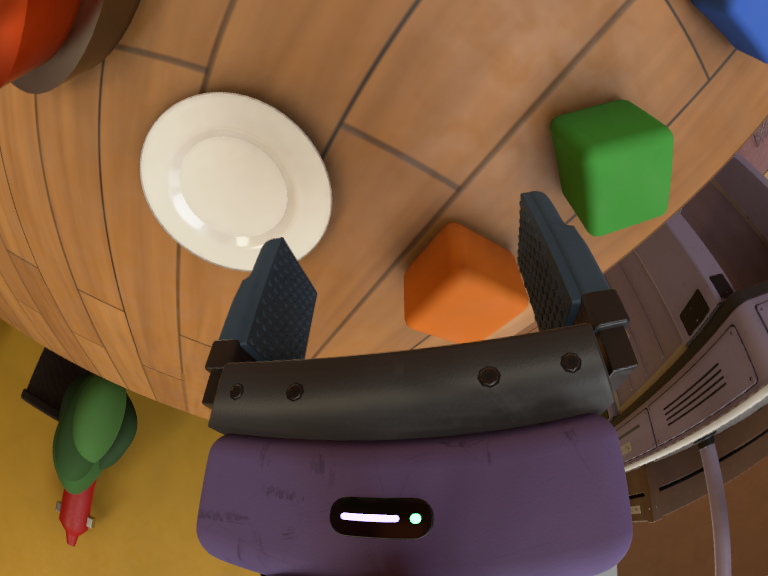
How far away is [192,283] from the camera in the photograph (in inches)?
11.18

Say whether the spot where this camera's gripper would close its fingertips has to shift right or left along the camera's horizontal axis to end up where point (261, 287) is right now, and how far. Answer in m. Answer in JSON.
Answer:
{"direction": "left", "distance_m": 0.053}

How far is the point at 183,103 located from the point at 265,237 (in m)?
0.118

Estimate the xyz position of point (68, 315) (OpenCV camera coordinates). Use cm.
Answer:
(-55.4, 4.8, 35.8)

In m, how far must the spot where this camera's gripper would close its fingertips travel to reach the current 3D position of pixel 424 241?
0.114

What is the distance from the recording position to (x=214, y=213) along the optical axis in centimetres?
21.3

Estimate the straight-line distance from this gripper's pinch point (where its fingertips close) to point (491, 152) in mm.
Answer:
104

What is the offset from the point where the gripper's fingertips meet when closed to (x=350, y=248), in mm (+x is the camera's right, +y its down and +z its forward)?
(-35, -15, 117)

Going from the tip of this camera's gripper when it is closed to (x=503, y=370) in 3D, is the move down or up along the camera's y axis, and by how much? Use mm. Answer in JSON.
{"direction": "down", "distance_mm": 33}

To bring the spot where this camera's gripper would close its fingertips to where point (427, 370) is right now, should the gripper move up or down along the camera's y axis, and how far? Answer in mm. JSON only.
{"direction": "down", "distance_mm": 34}

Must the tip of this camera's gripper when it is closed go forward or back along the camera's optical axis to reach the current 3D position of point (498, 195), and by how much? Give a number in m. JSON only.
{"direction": "forward", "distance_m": 0.075}

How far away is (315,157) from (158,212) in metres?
0.140

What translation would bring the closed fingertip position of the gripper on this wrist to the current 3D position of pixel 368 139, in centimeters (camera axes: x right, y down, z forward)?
(-1.8, -7.3, 4.8)

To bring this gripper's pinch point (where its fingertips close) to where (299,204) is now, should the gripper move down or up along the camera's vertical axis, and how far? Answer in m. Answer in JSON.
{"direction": "up", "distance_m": 0.039}

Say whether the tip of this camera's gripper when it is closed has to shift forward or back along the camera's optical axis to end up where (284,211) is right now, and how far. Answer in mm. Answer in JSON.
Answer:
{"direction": "forward", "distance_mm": 83}

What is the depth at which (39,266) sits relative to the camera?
26.4 cm

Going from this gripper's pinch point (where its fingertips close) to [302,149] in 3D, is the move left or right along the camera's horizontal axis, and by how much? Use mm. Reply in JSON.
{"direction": "left", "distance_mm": 57}

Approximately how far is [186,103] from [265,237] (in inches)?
4.59

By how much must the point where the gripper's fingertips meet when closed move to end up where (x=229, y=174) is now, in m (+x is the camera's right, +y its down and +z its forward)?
(-0.114, -0.061, 0.059)

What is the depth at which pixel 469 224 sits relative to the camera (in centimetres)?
22.5
